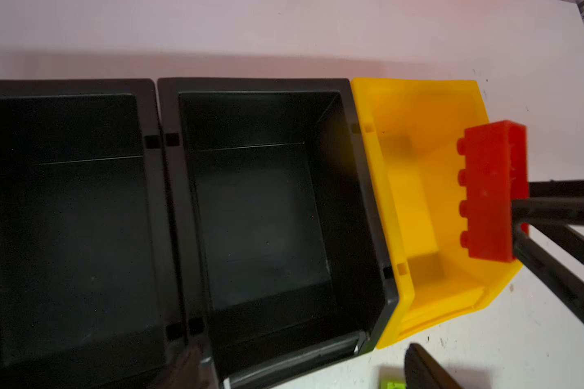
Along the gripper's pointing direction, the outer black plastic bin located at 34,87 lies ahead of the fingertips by 3.2 inches.
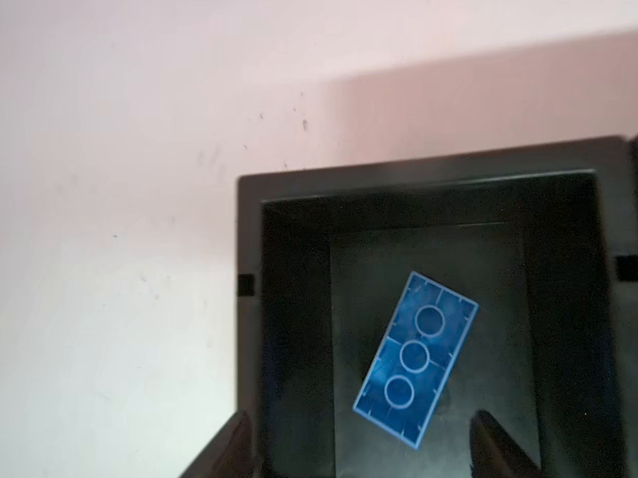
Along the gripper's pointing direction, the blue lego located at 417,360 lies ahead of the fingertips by 2.1 inches.
